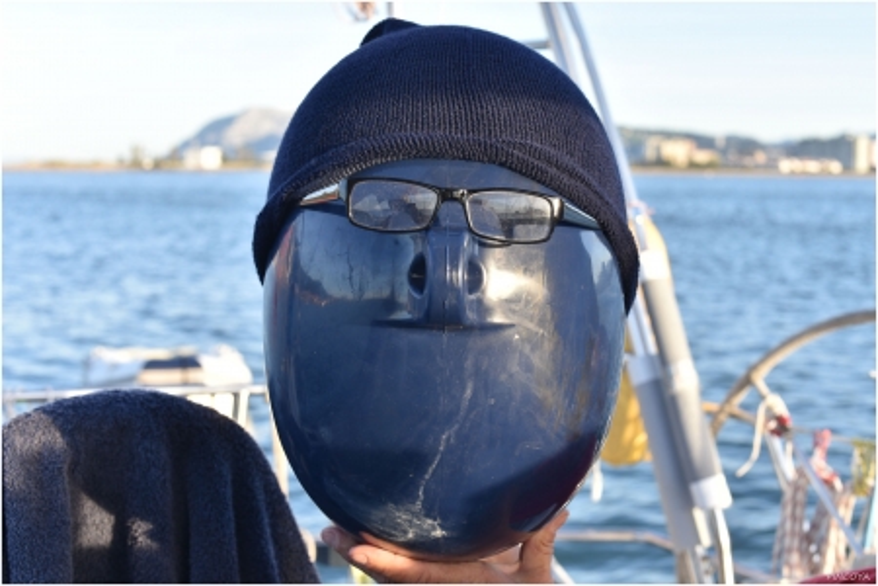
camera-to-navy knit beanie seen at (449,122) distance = 119.6 cm.
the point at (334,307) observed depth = 117.5 cm.
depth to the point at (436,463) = 117.6 cm.
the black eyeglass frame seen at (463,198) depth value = 117.6 cm.
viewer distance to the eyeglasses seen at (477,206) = 117.7 cm.
